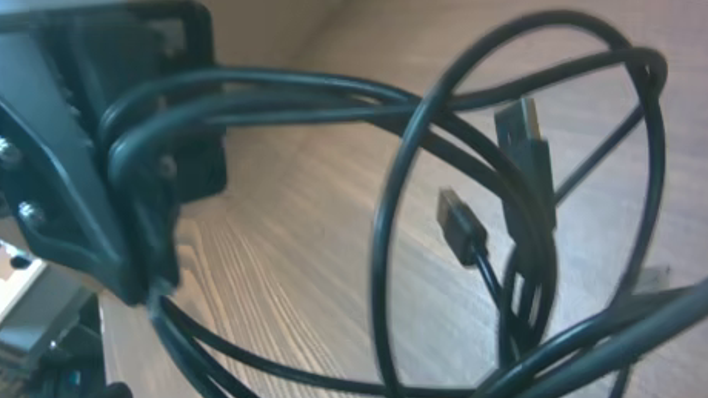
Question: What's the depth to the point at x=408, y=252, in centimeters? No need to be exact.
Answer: 44 cm.

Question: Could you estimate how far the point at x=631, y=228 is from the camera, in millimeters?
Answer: 329 mm.

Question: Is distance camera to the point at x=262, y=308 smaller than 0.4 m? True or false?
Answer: False.

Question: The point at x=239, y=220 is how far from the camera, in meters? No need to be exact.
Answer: 0.68 m.

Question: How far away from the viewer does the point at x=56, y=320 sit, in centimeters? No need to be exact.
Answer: 212 cm.

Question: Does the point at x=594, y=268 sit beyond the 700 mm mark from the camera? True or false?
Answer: False.

